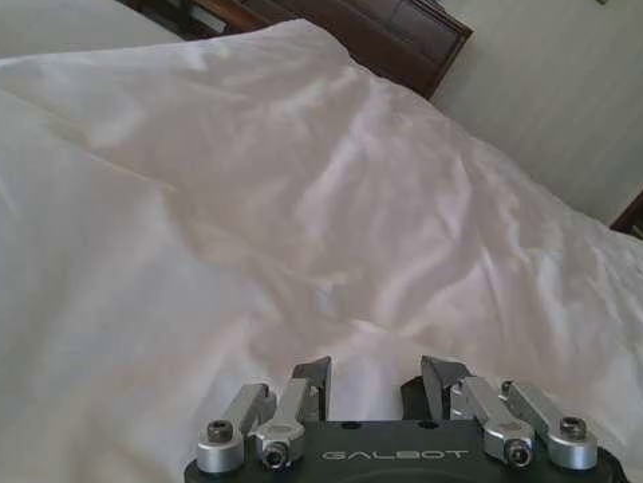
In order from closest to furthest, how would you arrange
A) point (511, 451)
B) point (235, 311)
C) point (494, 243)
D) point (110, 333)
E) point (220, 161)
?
point (511, 451) < point (110, 333) < point (235, 311) < point (220, 161) < point (494, 243)

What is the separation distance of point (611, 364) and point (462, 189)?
33.6 cm

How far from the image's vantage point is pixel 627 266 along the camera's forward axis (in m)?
1.164

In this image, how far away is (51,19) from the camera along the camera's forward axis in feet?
3.382

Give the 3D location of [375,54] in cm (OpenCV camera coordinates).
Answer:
(29.0, -98.9, 280.3)

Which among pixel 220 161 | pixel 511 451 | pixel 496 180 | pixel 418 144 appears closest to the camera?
pixel 511 451

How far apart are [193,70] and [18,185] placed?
1.177 ft

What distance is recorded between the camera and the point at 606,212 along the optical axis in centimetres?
341.6

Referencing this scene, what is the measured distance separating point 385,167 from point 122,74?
0.346 metres

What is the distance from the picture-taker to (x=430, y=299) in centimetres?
47.3

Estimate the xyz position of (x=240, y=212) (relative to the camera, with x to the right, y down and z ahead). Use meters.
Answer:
(-0.063, -0.023, 0.423)

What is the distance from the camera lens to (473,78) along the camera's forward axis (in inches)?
127.11

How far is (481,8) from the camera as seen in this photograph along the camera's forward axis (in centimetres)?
306.7

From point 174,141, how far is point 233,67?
0.298 m

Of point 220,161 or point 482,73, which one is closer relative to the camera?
point 220,161

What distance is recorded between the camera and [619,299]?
33.16 inches

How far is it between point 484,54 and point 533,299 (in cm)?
293.2

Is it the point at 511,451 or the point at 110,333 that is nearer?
the point at 511,451

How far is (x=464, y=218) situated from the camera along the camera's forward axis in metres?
0.683

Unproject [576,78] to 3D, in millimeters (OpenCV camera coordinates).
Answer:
(1550, -989, 3134)

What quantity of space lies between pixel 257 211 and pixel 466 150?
0.857m

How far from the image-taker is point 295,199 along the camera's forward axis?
49.6cm

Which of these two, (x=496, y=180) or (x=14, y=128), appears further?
(x=496, y=180)
